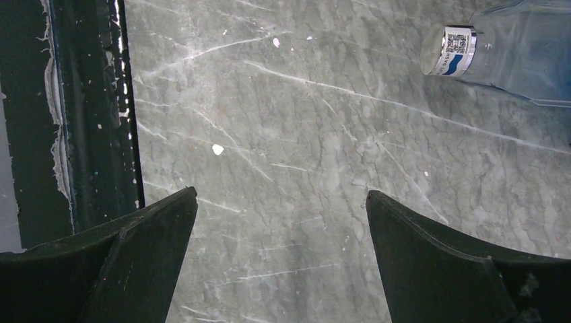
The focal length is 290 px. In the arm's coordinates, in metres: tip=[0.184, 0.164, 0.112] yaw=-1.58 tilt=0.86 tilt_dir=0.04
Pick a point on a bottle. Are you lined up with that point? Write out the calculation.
Bottle: at (506, 52)
Going straight down, the gripper lands at: (291, 180)
Gap right in the image ≈ 0.132 m
Gap up in the image ≈ 0.082 m
Image right, in the arm's axes = (cos(yaw), sin(yaw)) = (cos(-1.58), sin(-1.58)) = (-0.009, -1.000)
Image up, in the arm's axes = (-sin(yaw), cos(yaw)) = (1.000, -0.009)
Move = gap right × image right + gap up × image up = 0.132 × (-0.009, -1.000) + 0.082 × (1.000, -0.009) = (0.081, -0.133) m
Goal = tip + move = (0.184, 0.164) + (0.081, -0.133) = (0.265, 0.031) m
Length of the move = √(0.081² + (-0.133)²) = 0.156 m
Lined up (within 0.02 m)? 0.156 ≥ 0.02, so no
